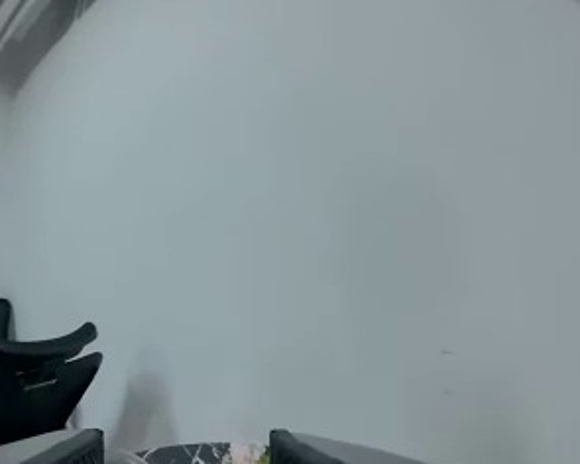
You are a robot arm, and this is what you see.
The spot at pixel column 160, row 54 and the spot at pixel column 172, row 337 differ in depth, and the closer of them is the spot at pixel column 172, row 337.
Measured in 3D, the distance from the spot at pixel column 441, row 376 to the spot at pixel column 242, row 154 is 68.8 centimetres.
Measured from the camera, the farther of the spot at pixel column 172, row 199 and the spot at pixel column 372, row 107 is the spot at pixel column 172, row 199.
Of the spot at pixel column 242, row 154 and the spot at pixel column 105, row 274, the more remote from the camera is the spot at pixel column 105, row 274.
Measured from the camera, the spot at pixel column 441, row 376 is 56.5 centimetres away.
